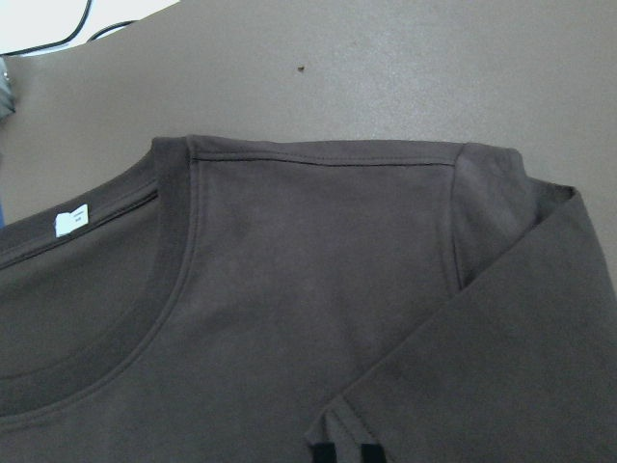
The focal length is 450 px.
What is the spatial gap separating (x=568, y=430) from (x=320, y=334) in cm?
10.4

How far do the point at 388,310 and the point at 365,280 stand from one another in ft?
0.054

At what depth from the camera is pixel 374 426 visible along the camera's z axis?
0.184 metres

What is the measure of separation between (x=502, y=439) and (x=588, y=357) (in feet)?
0.157

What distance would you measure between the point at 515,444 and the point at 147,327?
16.6 cm

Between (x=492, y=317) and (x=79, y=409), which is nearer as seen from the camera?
(x=492, y=317)

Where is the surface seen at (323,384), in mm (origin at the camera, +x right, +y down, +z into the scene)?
(6, 67, 193)

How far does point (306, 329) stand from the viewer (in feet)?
0.658

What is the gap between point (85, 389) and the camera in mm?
210

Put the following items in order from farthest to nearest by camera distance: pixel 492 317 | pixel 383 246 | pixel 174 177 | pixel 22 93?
1. pixel 22 93
2. pixel 174 177
3. pixel 383 246
4. pixel 492 317

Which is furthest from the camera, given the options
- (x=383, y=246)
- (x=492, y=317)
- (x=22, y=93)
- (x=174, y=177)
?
(x=22, y=93)

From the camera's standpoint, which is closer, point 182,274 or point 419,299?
point 419,299

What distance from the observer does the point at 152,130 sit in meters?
0.245

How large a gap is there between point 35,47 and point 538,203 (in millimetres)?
455

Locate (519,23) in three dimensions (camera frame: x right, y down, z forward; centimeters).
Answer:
(10.6, -10.4, 22.5)

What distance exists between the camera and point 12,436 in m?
0.210

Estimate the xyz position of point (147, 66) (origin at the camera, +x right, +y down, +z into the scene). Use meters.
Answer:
(-0.093, -0.095, 0.257)

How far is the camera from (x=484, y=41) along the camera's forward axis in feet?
0.740

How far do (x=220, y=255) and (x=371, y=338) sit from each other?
0.082 m

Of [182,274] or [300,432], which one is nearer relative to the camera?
[300,432]

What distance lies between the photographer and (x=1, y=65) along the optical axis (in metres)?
0.249

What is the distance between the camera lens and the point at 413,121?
220 mm

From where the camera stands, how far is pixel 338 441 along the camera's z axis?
18.3cm
